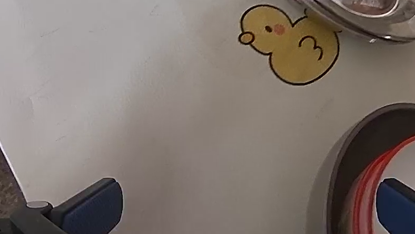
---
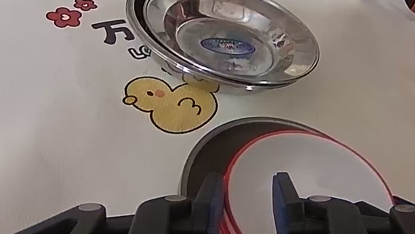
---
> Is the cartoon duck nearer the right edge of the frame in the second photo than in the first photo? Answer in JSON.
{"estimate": "no"}
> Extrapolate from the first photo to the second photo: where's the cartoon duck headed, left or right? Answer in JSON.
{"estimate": "left"}
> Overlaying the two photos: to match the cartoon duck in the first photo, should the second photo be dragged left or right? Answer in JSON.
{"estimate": "right"}
